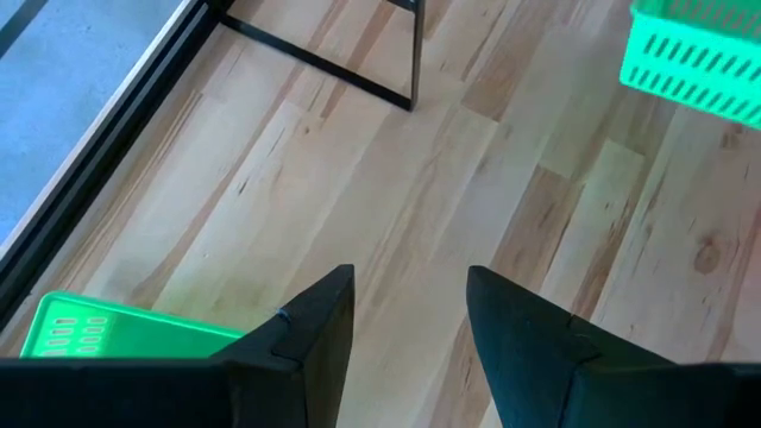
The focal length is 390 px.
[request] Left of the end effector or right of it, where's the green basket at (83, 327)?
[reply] Left
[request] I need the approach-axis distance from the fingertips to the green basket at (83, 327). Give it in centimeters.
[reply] 13.8 cm
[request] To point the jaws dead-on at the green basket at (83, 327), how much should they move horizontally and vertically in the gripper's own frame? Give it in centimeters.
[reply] 23.1 cm left; 11.6 cm down
